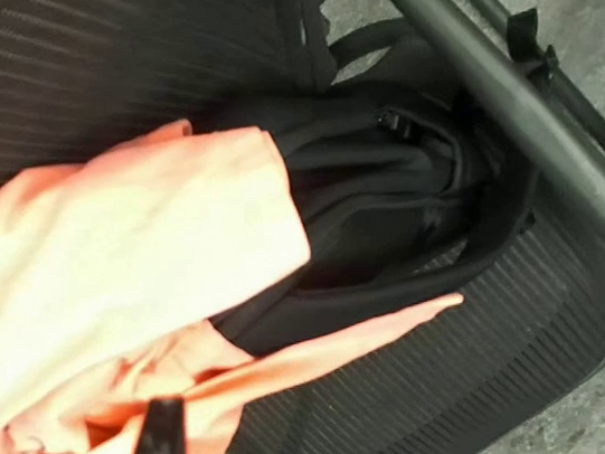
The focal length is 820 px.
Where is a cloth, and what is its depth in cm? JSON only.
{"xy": [122, 245], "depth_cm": 37.3}
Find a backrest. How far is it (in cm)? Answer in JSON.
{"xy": [47, 35], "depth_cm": 31.8}
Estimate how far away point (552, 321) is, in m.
0.836
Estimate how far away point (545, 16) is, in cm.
112.0
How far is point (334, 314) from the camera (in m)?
0.469
